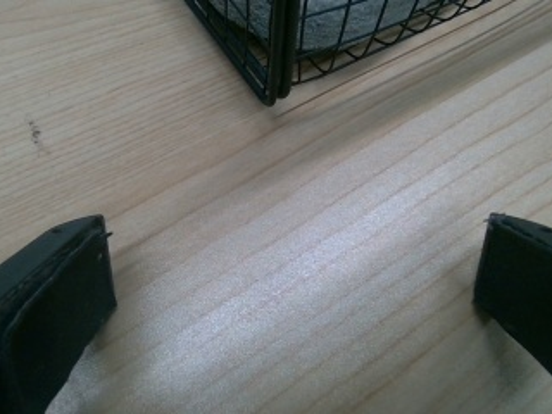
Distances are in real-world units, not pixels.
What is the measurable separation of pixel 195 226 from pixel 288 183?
0.03 metres

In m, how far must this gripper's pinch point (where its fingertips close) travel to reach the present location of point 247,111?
0.04

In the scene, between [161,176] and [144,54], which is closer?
[161,176]

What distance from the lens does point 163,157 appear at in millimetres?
114

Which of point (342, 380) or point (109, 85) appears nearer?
point (342, 380)

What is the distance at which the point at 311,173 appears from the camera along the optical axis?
0.11 m

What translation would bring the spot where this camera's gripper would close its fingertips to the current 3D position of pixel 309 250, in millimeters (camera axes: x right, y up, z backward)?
(6, -4, 11)

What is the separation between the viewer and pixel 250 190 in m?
0.11

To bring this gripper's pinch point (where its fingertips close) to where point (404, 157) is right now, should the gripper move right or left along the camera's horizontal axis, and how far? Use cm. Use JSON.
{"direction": "right", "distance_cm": 3.7}

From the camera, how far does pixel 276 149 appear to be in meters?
0.12

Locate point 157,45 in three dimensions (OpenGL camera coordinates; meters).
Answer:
(-0.044, 0.060, -0.135)

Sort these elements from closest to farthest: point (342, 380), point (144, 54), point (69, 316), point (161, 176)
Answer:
point (69, 316) < point (342, 380) < point (161, 176) < point (144, 54)

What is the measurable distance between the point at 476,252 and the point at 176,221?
0.08 m

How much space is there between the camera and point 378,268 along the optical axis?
0.334ft

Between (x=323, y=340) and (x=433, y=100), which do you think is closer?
(x=323, y=340)

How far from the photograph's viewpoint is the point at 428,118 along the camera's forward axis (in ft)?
0.41

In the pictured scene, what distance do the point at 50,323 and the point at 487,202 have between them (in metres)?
0.11

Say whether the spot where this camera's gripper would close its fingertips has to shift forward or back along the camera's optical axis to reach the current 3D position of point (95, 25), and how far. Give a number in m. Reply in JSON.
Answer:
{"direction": "forward", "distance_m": 0.025}

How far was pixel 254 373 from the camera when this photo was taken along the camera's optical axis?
3.49 inches

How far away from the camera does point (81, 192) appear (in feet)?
0.35

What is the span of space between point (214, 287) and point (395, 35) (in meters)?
0.11

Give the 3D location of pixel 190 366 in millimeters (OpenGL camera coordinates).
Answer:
(-21, -38, -88)

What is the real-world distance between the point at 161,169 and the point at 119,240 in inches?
0.97

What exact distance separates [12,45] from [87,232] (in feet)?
0.35

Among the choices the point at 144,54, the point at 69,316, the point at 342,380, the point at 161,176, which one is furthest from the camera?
the point at 144,54

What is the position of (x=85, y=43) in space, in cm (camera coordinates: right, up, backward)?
(-7.1, 6.1, -13.4)

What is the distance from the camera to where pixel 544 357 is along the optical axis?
0.07 metres
